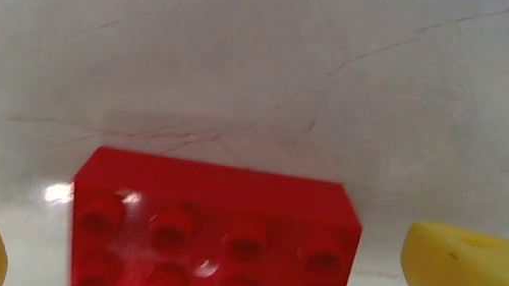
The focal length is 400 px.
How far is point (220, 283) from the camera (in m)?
0.090
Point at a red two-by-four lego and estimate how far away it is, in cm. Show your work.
Pixel: (216, 250)
Edges: (72, 221), (351, 265)
Size in the image = sqrt((351 - 72)^2 + (265 - 221)^2) = 282 px
Physical size: about 6.2 cm
Distance from the camera = focal length * physical size / size in the image = 400 * 6.2 / 282 = 8.8 cm
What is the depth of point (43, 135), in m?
0.106
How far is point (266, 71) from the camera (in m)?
0.095
